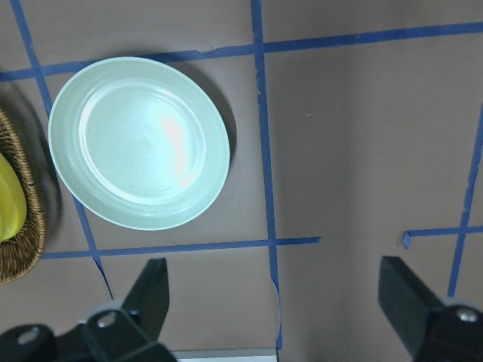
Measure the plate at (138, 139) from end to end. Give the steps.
Actual size ~ 19.5 cm
Opposite edges: (72, 77), (205, 209)
Size in the image = sqrt((205 - 72)**2 + (209 - 77)**2) = 187 px
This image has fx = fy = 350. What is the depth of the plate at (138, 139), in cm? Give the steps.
Depth = focal length * actual size / size in the image = 350 * 19.5 / 187 = 36.5 cm
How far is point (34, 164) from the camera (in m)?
0.42
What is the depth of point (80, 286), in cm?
49.4
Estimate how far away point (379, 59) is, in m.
0.36
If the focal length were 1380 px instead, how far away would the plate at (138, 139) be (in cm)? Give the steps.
Depth = focal length * actual size / size in the image = 1380 * 19.5 / 187 = 143.9 cm
